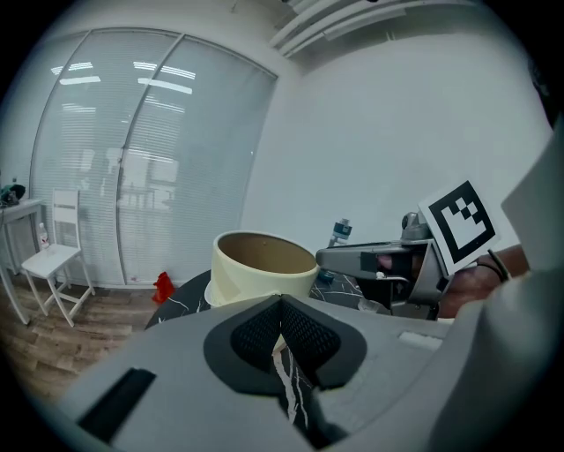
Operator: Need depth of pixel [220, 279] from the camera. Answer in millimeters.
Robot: Roughly 156 mm from the viewpoint.
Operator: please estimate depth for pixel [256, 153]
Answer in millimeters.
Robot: The camera is 1158 mm from pixel [256, 153].
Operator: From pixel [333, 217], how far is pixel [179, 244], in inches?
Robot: Straight line: 48.8 in.
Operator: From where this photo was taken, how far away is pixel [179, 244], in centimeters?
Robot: Roughly 98.8 cm.
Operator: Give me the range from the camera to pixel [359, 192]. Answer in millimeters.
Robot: I'd estimate 677 mm.
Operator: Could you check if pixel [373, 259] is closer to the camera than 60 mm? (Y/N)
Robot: N
